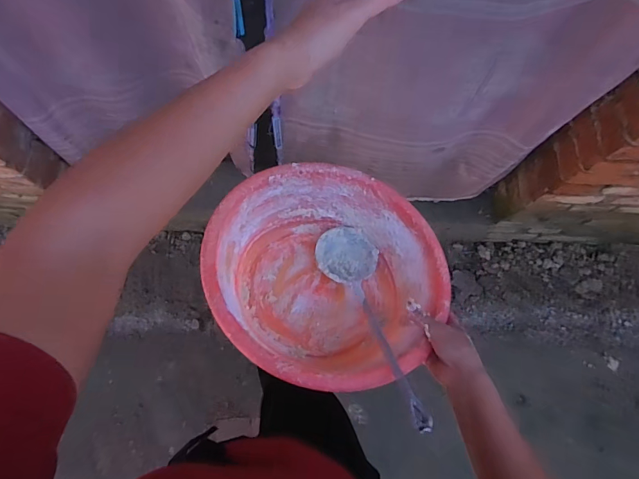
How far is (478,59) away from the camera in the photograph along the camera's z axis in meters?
0.700

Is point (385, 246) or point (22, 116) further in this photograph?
point (22, 116)

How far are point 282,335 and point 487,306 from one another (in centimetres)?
109.0

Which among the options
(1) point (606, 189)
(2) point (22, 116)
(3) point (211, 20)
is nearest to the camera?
(3) point (211, 20)

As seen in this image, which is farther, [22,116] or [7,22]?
[22,116]

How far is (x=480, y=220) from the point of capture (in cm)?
136.5

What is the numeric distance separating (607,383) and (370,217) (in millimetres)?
1304

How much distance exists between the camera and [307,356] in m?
0.617

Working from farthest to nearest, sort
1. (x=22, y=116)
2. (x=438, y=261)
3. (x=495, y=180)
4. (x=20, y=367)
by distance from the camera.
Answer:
(x=495, y=180)
(x=22, y=116)
(x=438, y=261)
(x=20, y=367)

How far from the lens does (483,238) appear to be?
1.454 m

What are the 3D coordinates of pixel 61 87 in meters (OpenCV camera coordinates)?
(-0.605, -0.358, 0.895)

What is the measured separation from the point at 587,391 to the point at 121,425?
5.316 feet

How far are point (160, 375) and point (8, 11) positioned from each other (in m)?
1.132

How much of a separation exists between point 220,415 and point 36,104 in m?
1.067

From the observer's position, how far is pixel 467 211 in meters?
1.330

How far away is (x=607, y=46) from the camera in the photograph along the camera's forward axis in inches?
29.15

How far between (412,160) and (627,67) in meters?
0.442

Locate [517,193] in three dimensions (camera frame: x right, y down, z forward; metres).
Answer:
(0.588, -0.137, 1.209)

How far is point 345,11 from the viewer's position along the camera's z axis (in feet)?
1.108

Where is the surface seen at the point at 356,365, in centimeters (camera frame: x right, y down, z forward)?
(5.4, 18.7, 59.3)

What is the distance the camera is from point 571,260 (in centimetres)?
149.5

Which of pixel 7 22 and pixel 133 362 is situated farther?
pixel 133 362

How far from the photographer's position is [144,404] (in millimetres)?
1345
